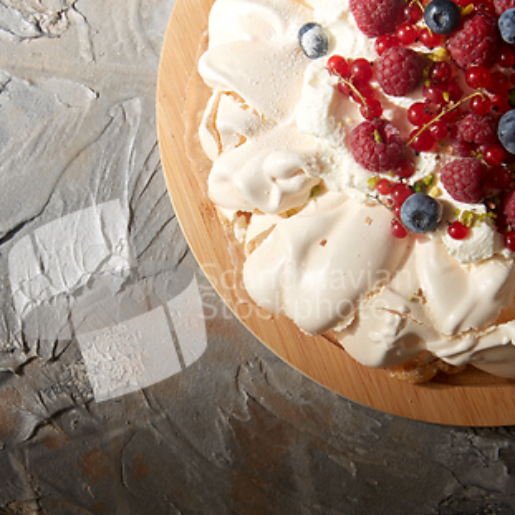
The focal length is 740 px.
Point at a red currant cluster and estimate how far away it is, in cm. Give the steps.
Location: (356, 83)
Opposite edges: (336, 55), (378, 116)
Size in pixels = √((378 - 336)² + (116 - 55)²) = 74 px
True size ≈ 2.7 cm
Distance = focal length × true size / size in pixels = 740 × 2.7 / 74 = 27.0 cm
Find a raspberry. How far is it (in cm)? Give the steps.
Location: (476, 42)
Opposite edges: (457, 65), (494, 19)
Size in pixels = √((494 - 457)² + (65 - 19)²) = 59 px
True size ≈ 2.0 cm
Distance = focal length × true size / size in pixels = 740 × 2.0 / 59 = 25.1 cm
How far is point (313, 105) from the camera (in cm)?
27.8
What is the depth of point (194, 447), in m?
0.401
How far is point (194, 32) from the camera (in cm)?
34.7
